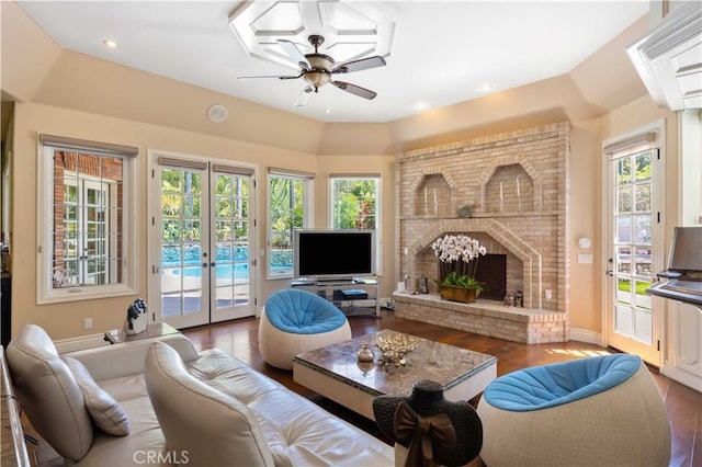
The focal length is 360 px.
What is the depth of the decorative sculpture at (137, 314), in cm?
280.9
